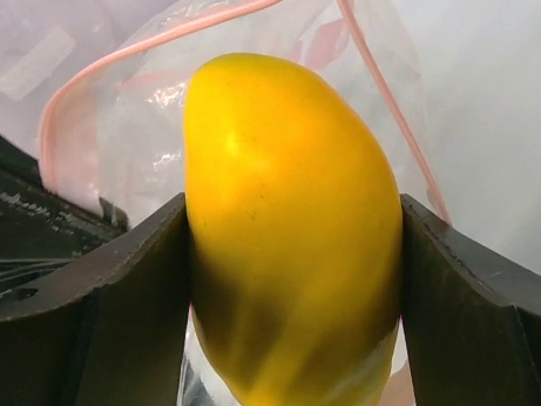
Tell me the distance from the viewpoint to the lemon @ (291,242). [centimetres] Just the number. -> 11.2
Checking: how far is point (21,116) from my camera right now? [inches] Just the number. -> 27.1
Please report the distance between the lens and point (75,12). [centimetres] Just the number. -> 66.2
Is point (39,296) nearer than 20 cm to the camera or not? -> Yes.
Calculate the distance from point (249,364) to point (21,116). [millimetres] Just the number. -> 693
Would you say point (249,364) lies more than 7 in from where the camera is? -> No.
